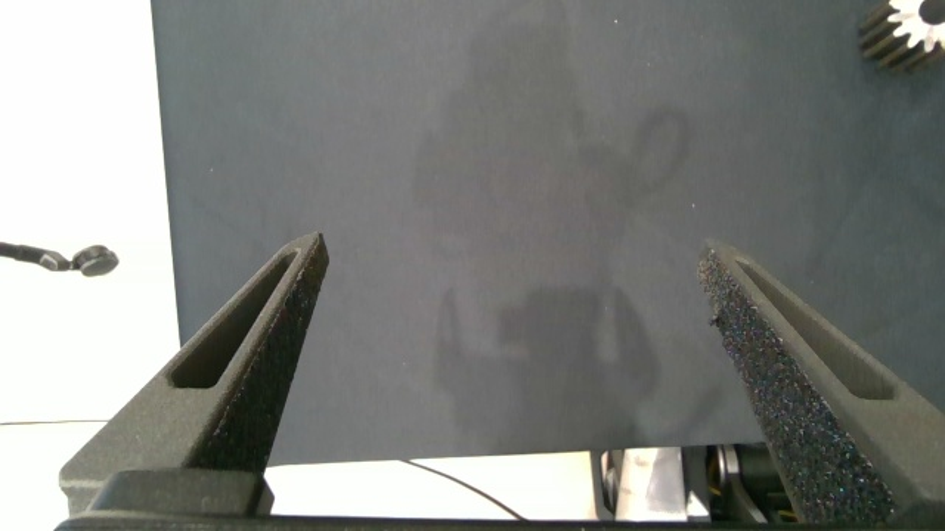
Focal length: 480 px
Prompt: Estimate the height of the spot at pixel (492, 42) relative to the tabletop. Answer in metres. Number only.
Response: 0.000

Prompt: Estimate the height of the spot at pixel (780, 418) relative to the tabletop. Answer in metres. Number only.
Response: 0.202

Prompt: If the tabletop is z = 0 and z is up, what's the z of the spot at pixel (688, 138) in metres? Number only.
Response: 0.000

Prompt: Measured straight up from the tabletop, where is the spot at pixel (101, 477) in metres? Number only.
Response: 0.244

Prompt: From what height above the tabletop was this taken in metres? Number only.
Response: 0.300

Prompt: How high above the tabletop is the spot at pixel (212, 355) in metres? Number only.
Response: 0.223

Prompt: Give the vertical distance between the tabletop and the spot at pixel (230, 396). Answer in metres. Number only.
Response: 0.231

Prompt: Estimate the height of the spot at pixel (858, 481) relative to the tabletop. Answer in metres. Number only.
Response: 0.221

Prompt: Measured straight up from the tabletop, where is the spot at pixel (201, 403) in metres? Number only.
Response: 0.233

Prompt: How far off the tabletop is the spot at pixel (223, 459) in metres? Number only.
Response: 0.234

